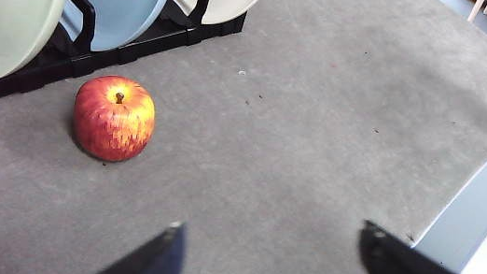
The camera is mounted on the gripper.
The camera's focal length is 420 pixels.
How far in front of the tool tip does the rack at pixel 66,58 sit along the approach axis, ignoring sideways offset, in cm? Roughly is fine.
about 35 cm
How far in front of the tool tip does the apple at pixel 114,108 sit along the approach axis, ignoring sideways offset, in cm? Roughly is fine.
about 25 cm
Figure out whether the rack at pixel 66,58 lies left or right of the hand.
left
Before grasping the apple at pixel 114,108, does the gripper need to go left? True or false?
true
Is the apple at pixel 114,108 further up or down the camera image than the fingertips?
up
